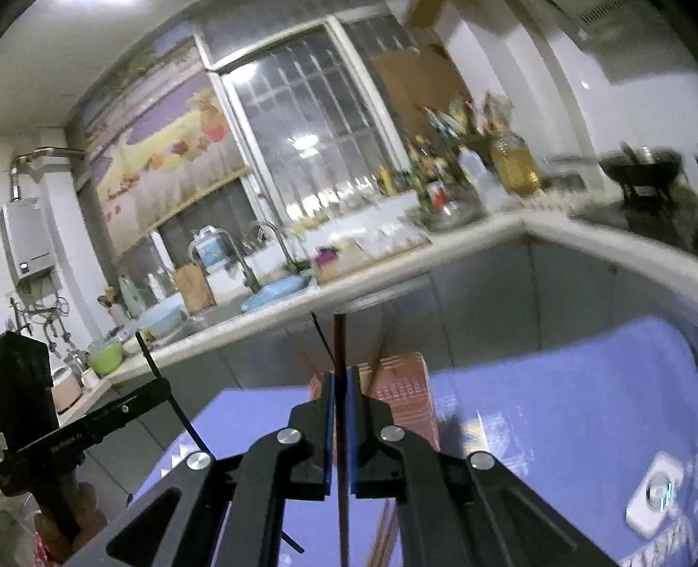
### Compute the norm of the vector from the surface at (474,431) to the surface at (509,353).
About 72.5 cm, straight-line.

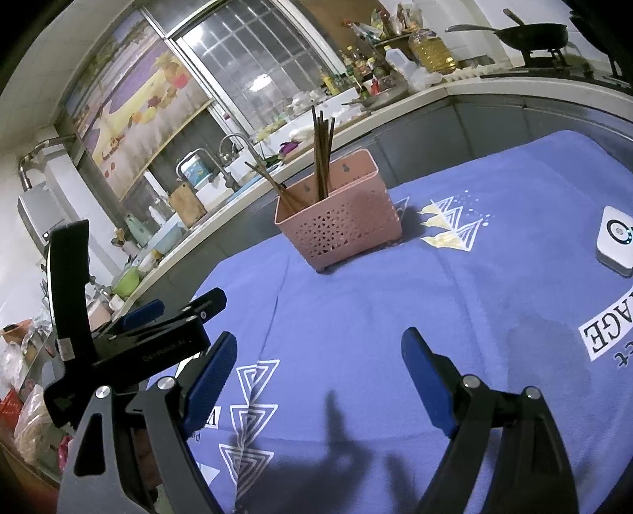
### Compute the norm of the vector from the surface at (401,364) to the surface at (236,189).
About 122.5 cm, straight-line.

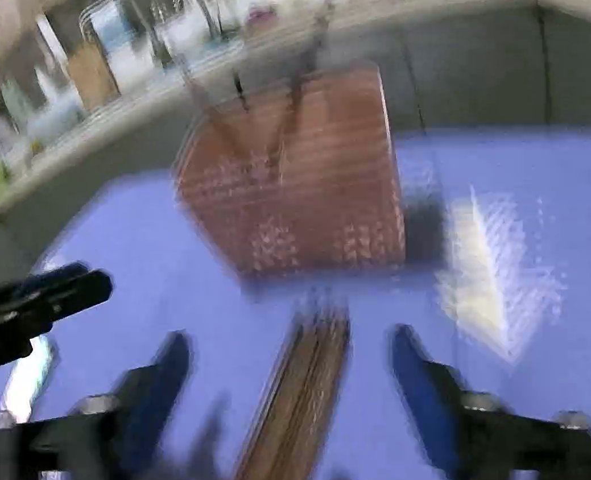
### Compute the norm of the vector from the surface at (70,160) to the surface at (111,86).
About 51.7 cm, straight-line.

